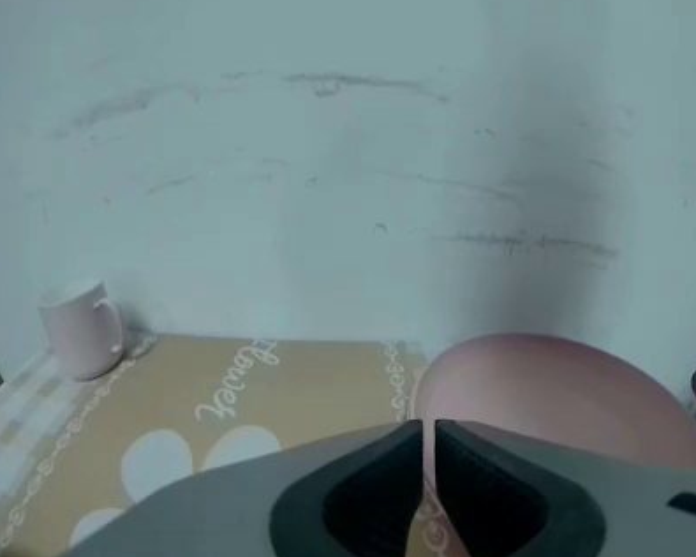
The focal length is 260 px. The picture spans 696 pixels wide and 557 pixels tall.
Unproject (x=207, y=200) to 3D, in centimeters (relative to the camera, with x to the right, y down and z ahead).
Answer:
(-15.7, -8.5, 28.9)

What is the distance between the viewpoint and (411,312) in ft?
1.01

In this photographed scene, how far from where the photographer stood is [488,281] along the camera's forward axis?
0.29m

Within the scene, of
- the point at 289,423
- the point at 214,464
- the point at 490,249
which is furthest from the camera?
the point at 490,249

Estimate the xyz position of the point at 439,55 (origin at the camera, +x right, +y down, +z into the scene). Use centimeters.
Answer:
(7.9, -23.5, 22.1)

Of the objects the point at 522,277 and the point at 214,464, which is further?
the point at 522,277

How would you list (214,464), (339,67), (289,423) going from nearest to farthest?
(214,464)
(289,423)
(339,67)

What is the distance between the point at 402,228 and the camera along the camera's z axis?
0.28 meters

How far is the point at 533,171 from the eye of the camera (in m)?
0.25

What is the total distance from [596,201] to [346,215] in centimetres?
32.4

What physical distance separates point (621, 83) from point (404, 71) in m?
0.30

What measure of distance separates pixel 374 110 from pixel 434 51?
91 mm

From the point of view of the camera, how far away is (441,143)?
0.25 m

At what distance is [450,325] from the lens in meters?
0.31

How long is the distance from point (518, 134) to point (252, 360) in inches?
15.28

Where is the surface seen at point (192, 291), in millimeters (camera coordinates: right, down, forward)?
(-191, 14, 323)

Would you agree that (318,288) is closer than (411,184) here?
No

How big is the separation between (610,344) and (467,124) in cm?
43.1

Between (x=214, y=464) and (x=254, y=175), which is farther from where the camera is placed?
(x=254, y=175)

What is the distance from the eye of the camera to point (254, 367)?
0.921ft

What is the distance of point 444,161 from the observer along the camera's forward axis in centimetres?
25.5

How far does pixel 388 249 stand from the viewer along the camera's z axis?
0.949 feet

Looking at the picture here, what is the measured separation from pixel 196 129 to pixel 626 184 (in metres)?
0.54
